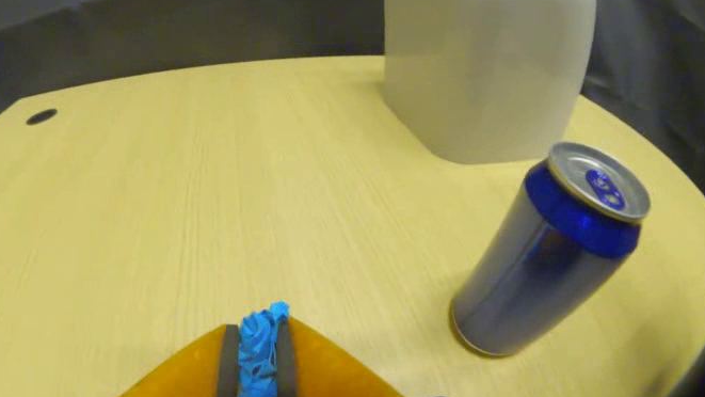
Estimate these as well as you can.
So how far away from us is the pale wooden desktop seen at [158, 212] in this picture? Its depth is about 234 mm.
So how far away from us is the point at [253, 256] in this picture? Its depth is about 215 mm.
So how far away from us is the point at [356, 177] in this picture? Its depth is about 299 mm.
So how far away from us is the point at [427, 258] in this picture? Its depth is about 231 mm.
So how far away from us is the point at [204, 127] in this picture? Its depth is about 352 mm.
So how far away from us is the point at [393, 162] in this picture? Its depth is about 323 mm.
